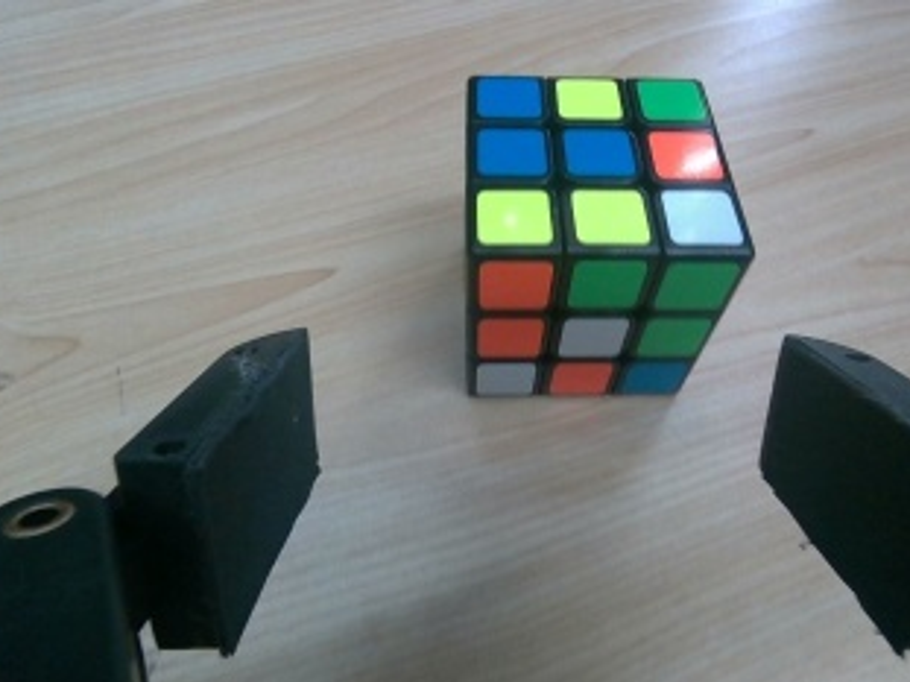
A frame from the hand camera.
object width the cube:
0.055 m
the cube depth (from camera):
0.123 m
